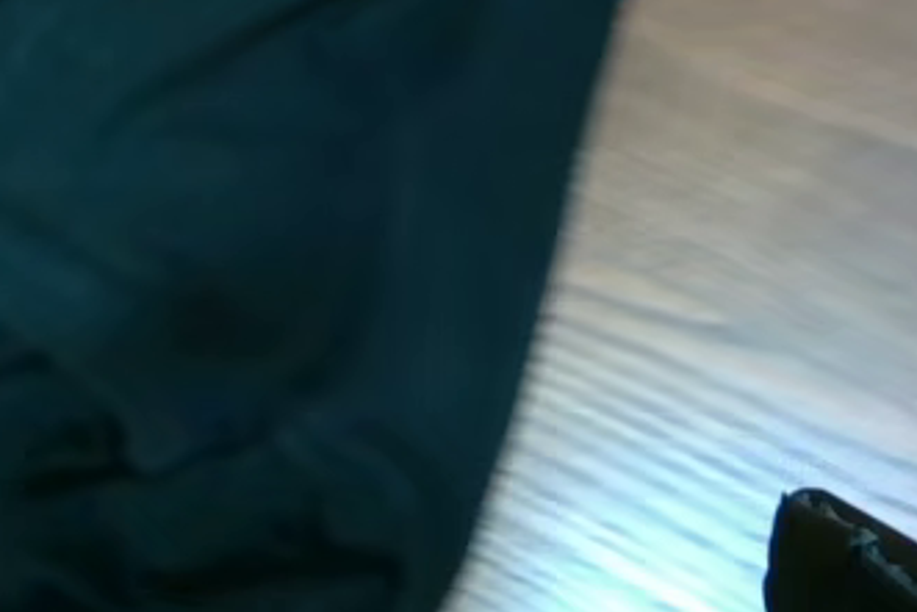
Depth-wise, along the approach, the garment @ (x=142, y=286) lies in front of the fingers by 15.4 centimeters.
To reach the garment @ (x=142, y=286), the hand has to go left.
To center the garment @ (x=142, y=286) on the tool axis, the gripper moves 6.9 centimeters to the left and 6.5 centimeters down.
